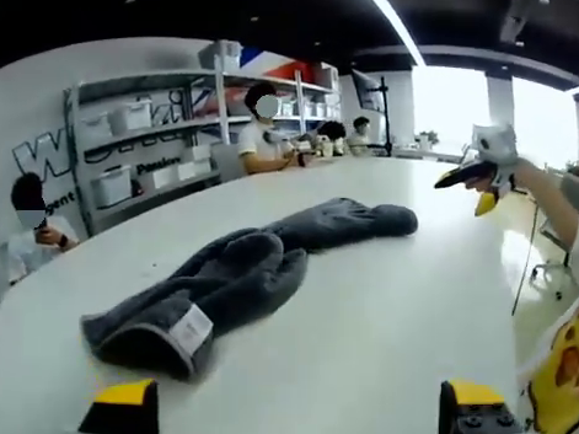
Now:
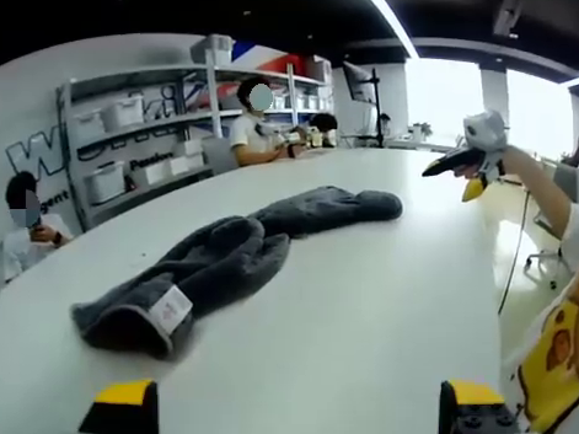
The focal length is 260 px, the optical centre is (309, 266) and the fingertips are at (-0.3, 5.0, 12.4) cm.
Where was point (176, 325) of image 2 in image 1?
[197, 347]
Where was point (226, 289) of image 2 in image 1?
[246, 308]
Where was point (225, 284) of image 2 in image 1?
[245, 303]
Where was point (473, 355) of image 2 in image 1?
[483, 366]
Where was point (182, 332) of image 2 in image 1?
[202, 353]
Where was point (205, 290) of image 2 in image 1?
[224, 309]
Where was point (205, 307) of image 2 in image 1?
[225, 327]
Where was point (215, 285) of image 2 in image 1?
[234, 304]
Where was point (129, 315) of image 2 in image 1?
[148, 335]
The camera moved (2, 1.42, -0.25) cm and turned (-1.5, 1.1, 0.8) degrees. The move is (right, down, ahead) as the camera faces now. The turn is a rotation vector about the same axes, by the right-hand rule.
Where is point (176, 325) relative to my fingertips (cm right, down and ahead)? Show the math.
In image 1: (197, 347)
Lens distortion: too large to triangulate
Depth by eye ≈ 22.4 cm
Right of the camera ≈ -12.9 cm
Down from the camera ≈ 5.8 cm
From the fingertips = (right, down, depth) − fingertips = (-12.9, 5.8, 22.4) − (-0.3, 5.0, 12.4) = (-12.6, 0.8, 10.0) cm
Between the fingers? no
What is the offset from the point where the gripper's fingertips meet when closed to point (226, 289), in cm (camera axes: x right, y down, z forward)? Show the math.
In image 1: (246, 308)
Lens distortion: too large to triangulate
Depth by eye ≈ 29.8 cm
Right of the camera ≈ -9.8 cm
Down from the camera ≈ 2.7 cm
From the fingertips = (right, down, depth) − fingertips = (-9.8, 2.7, 29.8) − (-0.3, 5.0, 12.4) = (-9.5, -2.3, 17.4) cm
Between the fingers? no
